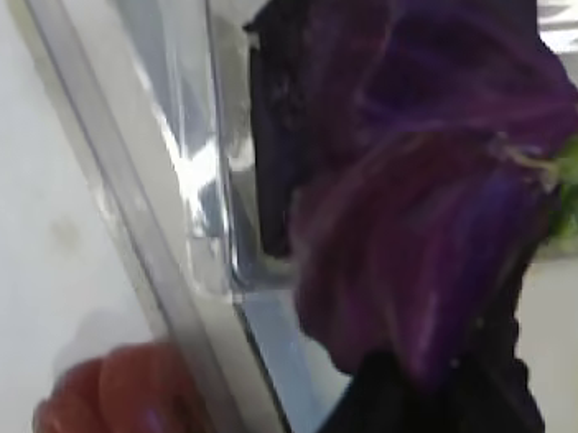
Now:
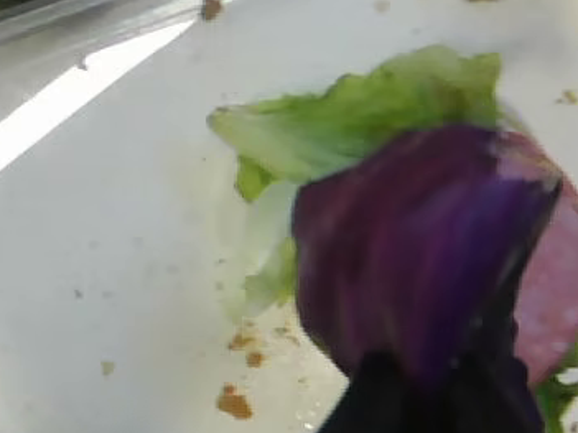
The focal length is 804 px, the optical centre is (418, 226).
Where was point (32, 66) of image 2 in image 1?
hidden
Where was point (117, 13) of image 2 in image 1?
[573, 241]
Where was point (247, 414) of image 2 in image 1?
out of view
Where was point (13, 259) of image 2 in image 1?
hidden
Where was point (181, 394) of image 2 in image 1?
out of view
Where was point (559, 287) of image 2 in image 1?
out of view
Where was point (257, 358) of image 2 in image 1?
out of view
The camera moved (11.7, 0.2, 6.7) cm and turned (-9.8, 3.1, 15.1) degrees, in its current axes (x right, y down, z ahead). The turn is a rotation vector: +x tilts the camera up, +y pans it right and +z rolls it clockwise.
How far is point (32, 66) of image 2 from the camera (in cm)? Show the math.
Match in image 1: hidden, so can't triangulate
Estimated depth ≈ 22.5 cm
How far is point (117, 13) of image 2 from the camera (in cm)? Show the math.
Match in image 1: (573, 241)
Lens distortion: small
Corrected for the turn = (573, 241) rotated by (9.8, -3.1, -15.1) degrees = (511, 69)
Shift in x = 511 - 117 = 394 px
Pixels from centre = 511 - 418 = 93 px
Depth = (focal length · move right - pixels from centre · move ahead) / shift = (804 · 11.7 - 93 · 6.7) / 394 = (9406.8 - 623.1) / 394 = 8783.7 / 394 = 22.3 cm
